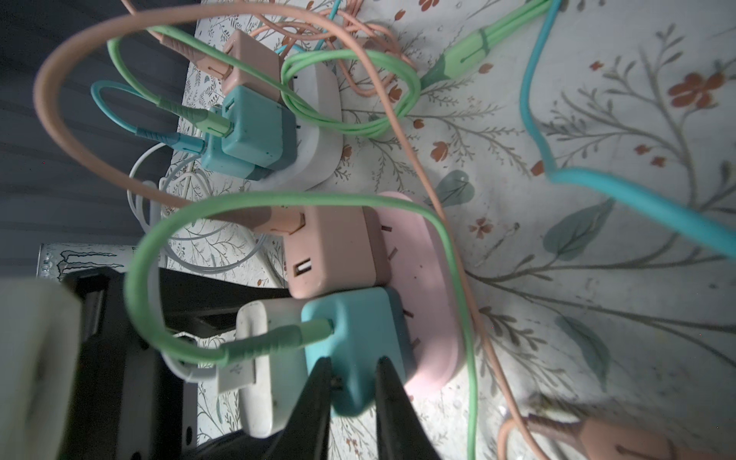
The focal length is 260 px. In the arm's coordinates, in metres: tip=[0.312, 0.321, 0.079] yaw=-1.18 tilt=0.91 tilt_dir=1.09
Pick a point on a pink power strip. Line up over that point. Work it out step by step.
Pink power strip: pixel (430, 278)
Where the gripper would land: (352, 371)
Gap right in the image ~ 0.015 m
Gap up in the image ~ 0.031 m
Image right, in the arm's axes = (cos(yaw), sin(yaw)) = (cos(-1.18), sin(-1.18)) = (0.381, -0.925)
Image up, in the arm's axes = (-sin(yaw), cos(yaw)) = (0.925, 0.381)
Move = gap right * image right + gap up * image up = 0.015 * (0.381, -0.925) + 0.031 * (0.925, 0.381) = (0.034, -0.002) m
Target = tip + move = (0.312, 0.321) + (0.034, -0.002) = (0.346, 0.319) m
Distance to move = sqrt(0.034**2 + (-0.002)**2) = 0.034 m
Lined up before moving (within 0.02 m)? 0.034 >= 0.02, so no
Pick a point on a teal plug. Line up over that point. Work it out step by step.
Teal plug: pixel (358, 331)
Where the gripper would land: (352, 371)
Gap right in the image ~ 0.001 m
Gap up in the image ~ 0.013 m
Image right, in the arm's axes = (cos(yaw), sin(yaw)) = (cos(-1.18), sin(-1.18)) = (0.381, -0.925)
Image up, in the arm's axes = (-sin(yaw), cos(yaw)) = (0.925, 0.381)
Move = gap right * image right + gap up * image up = 0.001 * (0.381, -0.925) + 0.013 * (0.925, 0.381) = (0.012, 0.004) m
Target = tip + move = (0.312, 0.321) + (0.012, 0.004) = (0.324, 0.325) m
Distance to move = sqrt(0.012**2 + 0.004**2) = 0.013 m
Lined up before moving (within 0.02 m)? 0.013 < 0.02, so yes
